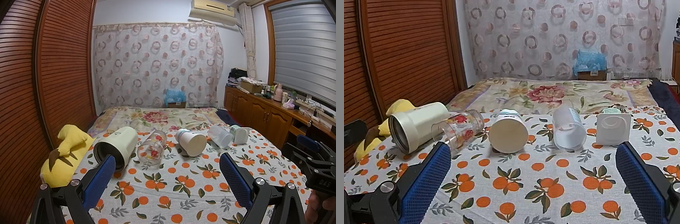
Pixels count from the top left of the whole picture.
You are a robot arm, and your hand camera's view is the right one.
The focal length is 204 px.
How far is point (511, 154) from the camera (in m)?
0.362
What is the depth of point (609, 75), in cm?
214.1
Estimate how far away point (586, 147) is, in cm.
35.4
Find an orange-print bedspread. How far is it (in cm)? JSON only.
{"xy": [541, 212], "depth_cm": 23.0}
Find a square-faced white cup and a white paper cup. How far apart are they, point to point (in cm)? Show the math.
Square-faced white cup: pixel (613, 132), depth ≈ 34.6 cm
White paper cup: pixel (508, 134), depth ≈ 35.5 cm
Gap across the image ≈ 19.0 cm
Depth gap = 35.5 - 34.6 = 0.9 cm
Total distance = sqrt(gap across the image^2 + depth gap^2) = sqrt(19.0^2 + 0.9^2) = 19.0 cm
